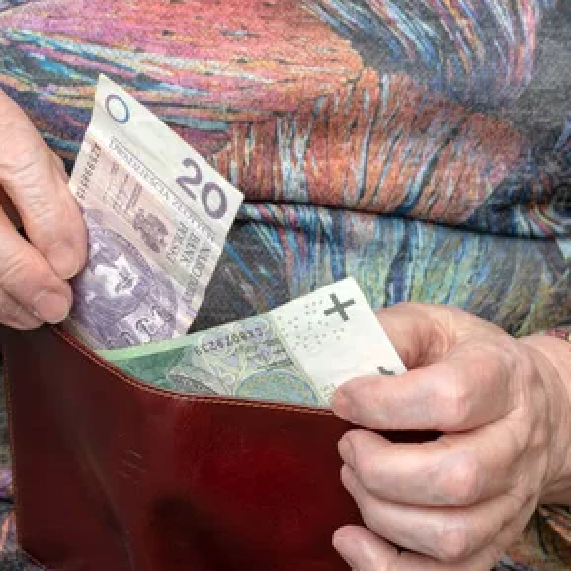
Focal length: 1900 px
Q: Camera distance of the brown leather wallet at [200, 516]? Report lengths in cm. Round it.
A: Its depth is about 69 cm.
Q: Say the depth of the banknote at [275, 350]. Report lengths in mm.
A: About 683 mm from the camera.
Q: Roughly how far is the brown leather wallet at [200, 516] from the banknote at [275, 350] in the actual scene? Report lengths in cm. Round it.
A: I'd say 7 cm.
